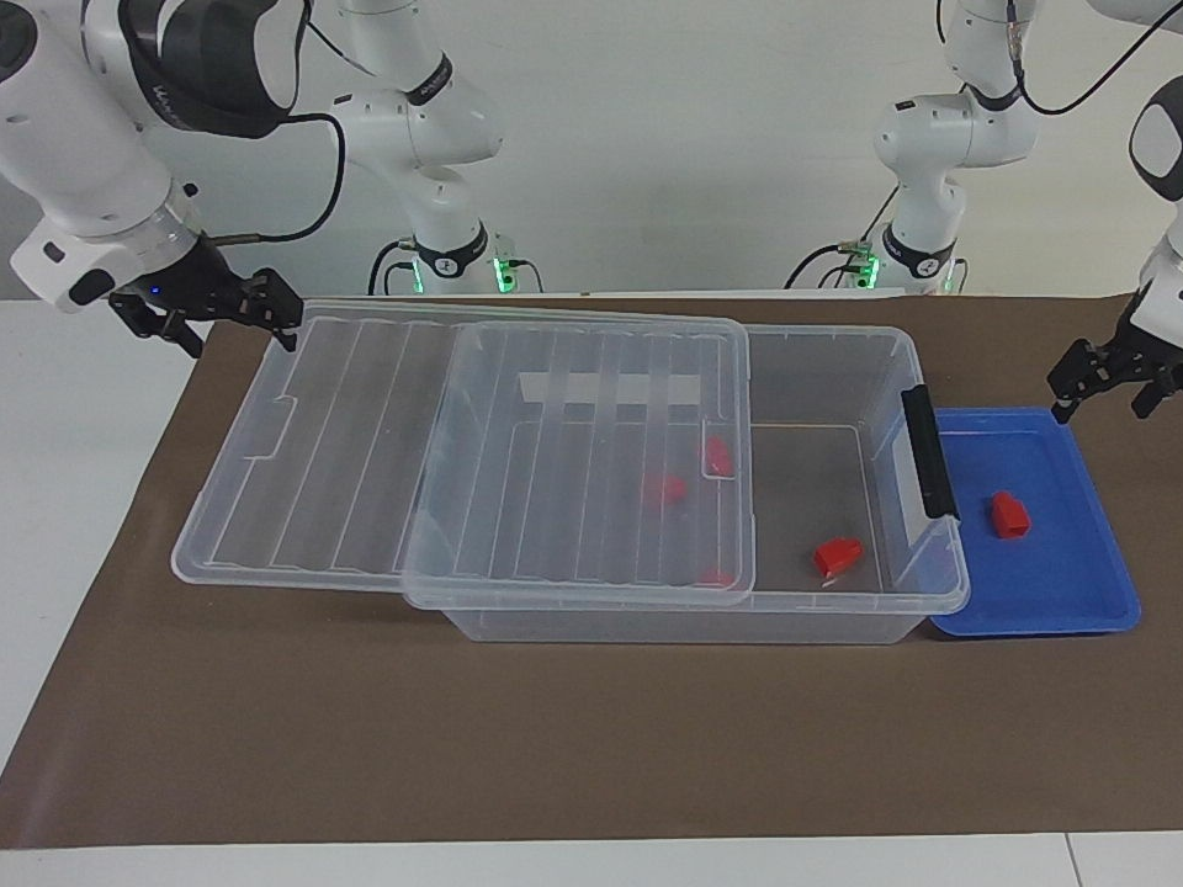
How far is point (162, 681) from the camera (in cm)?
86.6
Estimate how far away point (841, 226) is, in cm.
191.6
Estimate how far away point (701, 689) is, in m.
0.878
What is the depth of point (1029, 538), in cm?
98.9
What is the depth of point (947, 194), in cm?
120.8
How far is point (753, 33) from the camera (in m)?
1.516
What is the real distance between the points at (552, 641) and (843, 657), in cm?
34.8
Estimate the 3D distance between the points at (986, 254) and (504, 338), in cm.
152.1
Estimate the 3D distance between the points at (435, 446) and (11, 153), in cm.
43.8
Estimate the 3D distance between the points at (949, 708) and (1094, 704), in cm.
17.0
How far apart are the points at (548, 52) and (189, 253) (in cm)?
112.0
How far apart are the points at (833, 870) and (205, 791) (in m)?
0.665
